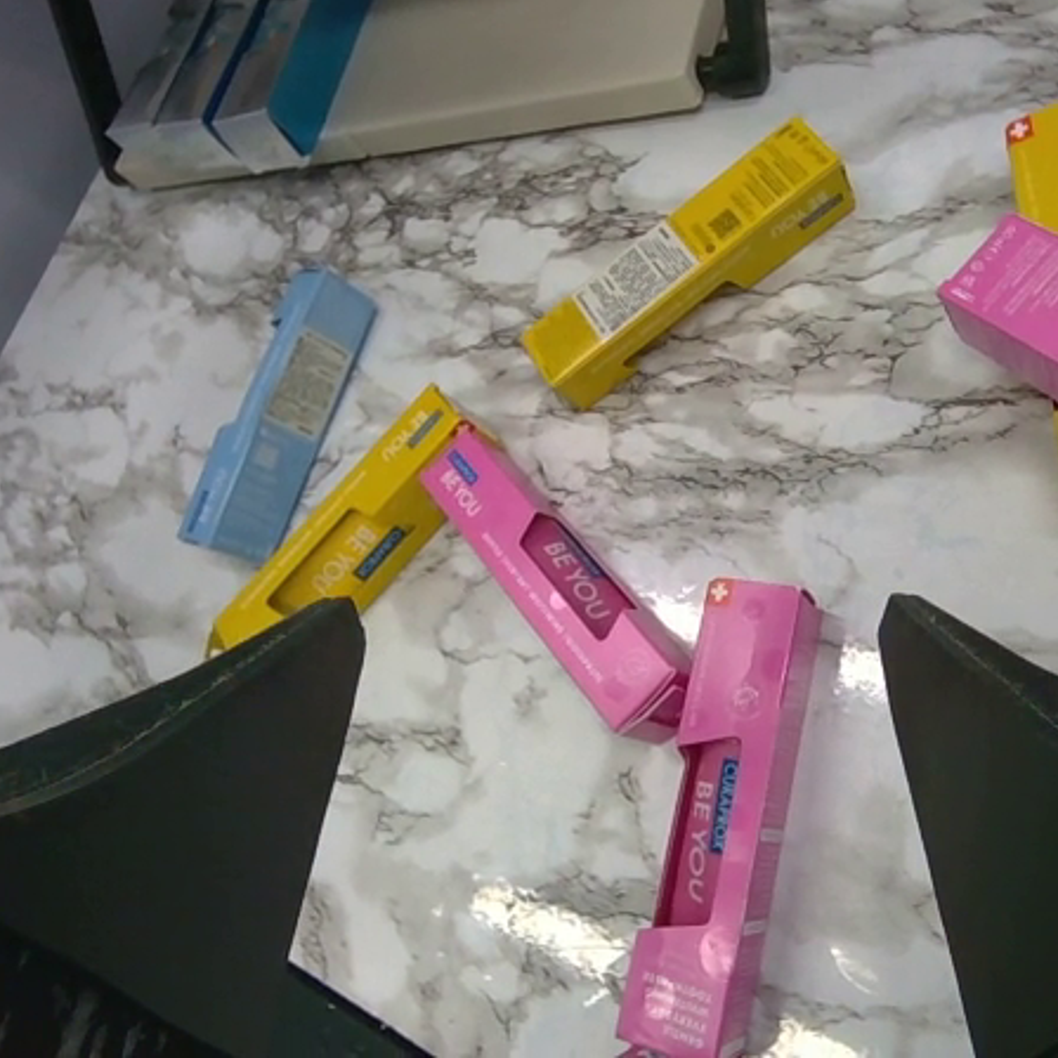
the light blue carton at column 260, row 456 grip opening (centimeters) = 4
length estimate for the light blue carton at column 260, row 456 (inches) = 6
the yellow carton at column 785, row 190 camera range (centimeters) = 39
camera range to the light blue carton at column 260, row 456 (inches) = 19
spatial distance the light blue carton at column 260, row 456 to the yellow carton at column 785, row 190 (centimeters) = 30
